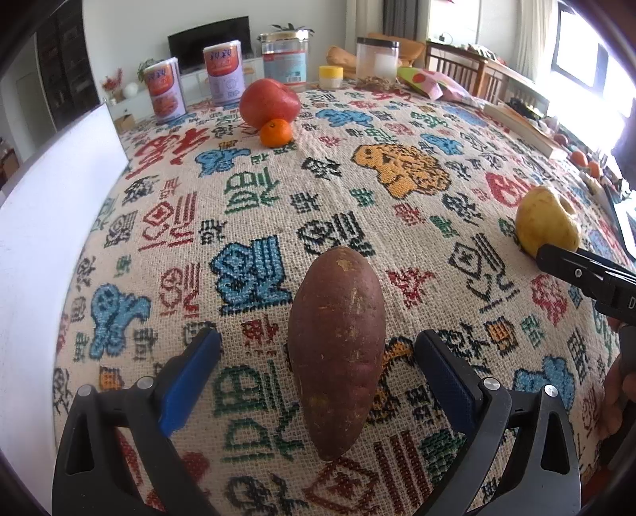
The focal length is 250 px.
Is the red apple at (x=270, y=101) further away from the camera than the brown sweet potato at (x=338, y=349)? yes
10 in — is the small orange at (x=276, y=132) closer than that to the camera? yes
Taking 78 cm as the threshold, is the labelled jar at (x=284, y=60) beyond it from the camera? no
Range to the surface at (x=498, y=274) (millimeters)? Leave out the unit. 133
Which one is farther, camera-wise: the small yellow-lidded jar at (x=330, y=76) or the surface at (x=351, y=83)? surface at (x=351, y=83)
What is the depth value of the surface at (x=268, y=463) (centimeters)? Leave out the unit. 8
